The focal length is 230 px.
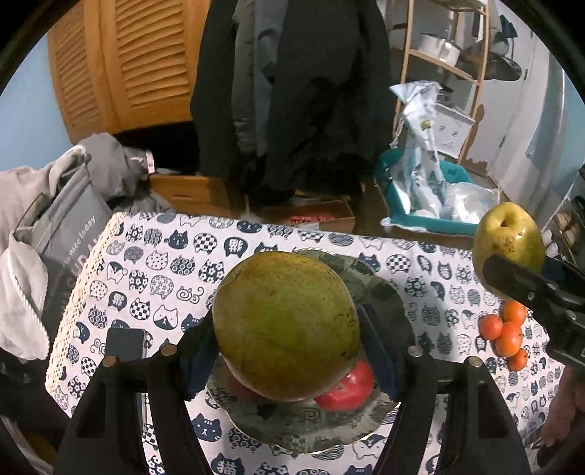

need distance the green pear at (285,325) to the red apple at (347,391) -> Approx. 0.17 metres
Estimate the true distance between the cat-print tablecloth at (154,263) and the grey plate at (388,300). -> Approx. 0.35 metres
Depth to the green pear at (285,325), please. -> Approx. 0.07 metres
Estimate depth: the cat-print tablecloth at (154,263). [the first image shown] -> Approx. 0.32 metres
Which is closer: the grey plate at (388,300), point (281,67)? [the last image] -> The grey plate at (388,300)
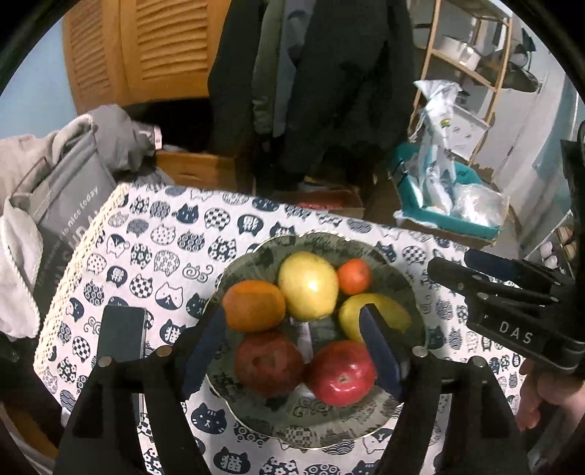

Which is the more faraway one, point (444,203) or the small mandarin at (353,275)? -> Point (444,203)
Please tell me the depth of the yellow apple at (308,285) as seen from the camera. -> Approx. 0.23 metres
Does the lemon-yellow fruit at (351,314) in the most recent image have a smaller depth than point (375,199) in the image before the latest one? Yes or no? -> Yes
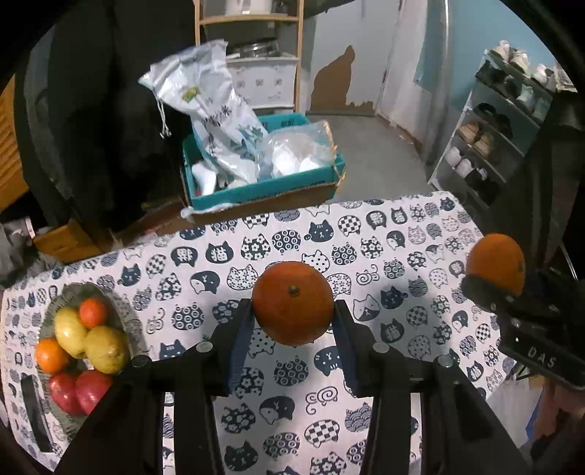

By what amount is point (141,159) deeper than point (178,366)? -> Approx. 0.37 metres
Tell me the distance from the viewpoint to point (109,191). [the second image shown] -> Approx. 0.35 metres
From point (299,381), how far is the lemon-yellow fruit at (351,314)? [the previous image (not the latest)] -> Approx. 0.09 metres
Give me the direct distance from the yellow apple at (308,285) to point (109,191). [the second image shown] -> Approx. 0.45 metres
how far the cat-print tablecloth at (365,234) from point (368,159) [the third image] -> Approx. 0.99 metres
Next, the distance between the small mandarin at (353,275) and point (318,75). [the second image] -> Approx. 0.34 metres
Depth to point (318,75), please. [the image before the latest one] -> Approx. 0.31 metres
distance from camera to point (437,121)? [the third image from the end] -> Approx. 0.51 metres
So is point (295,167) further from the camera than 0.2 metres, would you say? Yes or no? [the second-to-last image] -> Yes
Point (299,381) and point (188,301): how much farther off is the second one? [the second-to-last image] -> Approx. 0.07 metres
